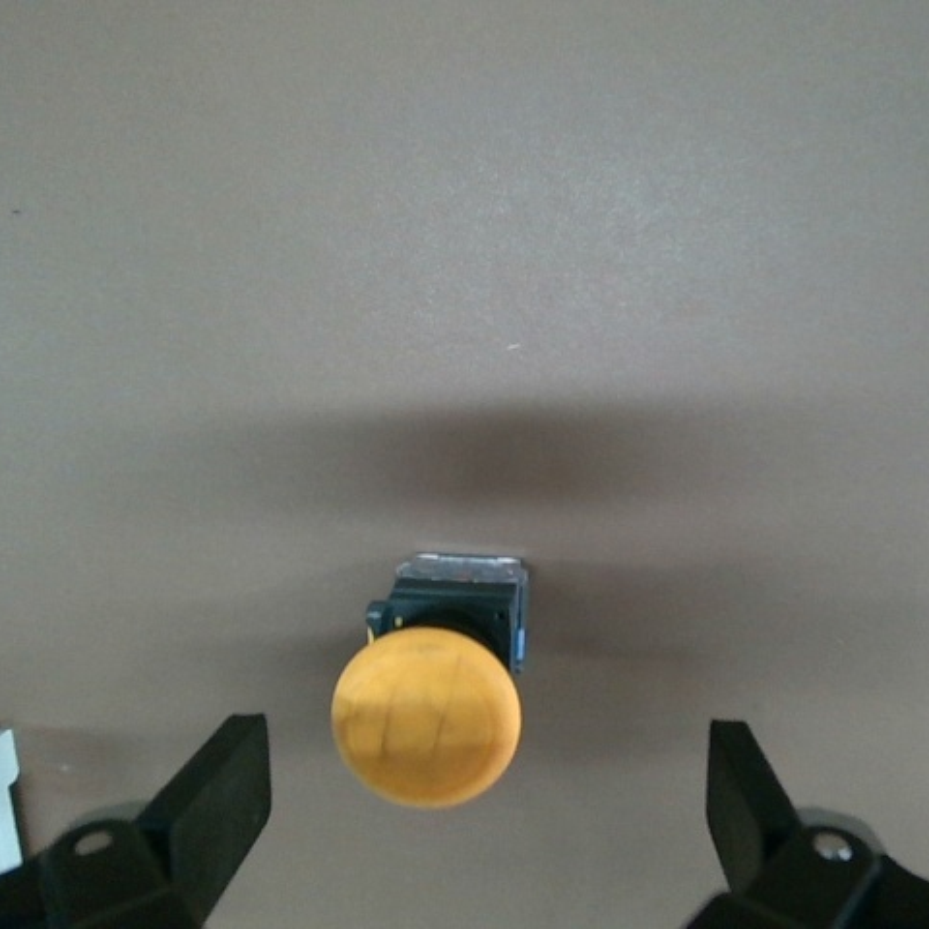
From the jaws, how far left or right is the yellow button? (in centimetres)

left 1.3

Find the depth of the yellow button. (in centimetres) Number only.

15.1

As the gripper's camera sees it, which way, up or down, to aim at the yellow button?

up

